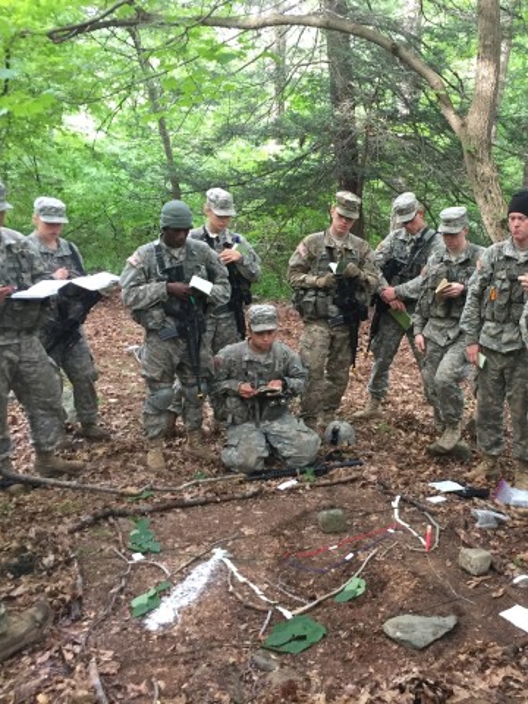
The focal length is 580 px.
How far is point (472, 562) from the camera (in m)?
4.22
